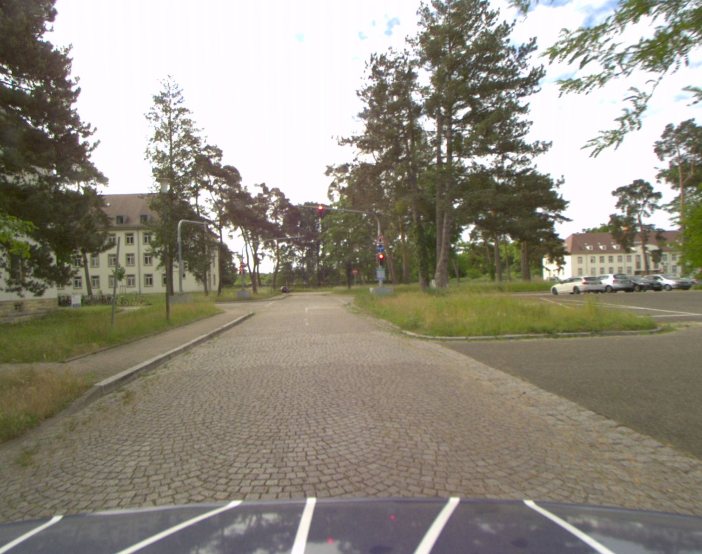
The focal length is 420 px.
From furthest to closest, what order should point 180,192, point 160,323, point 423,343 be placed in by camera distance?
point 180,192, point 160,323, point 423,343

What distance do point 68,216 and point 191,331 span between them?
18.6 feet

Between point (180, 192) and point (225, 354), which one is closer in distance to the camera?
point (225, 354)

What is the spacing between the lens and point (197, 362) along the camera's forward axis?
30.1ft

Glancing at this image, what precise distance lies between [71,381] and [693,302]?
970 inches

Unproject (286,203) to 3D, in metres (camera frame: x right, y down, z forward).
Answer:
(-11.34, -12.31, 70.72)

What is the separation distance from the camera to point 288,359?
9.17 m

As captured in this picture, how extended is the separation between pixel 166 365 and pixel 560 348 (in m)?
9.05

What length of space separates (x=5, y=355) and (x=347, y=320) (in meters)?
12.8

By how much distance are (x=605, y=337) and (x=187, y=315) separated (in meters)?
15.5

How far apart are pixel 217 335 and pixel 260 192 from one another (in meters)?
61.3

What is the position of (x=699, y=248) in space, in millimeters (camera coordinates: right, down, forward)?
(25249, -2026, 33730)

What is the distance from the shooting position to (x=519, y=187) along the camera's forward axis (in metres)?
30.9

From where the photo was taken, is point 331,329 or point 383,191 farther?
point 383,191

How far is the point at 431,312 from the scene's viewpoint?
48.4 ft

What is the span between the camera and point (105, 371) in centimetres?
776

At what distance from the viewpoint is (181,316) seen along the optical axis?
1851 centimetres

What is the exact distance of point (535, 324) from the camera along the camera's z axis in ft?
41.6

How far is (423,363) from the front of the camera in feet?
28.4

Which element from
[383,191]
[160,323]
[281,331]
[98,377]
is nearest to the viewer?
[98,377]

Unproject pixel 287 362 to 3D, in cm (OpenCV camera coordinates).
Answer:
(-140, 181, 875)

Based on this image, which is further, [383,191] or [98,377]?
[383,191]

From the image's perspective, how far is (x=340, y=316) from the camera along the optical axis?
21.0m
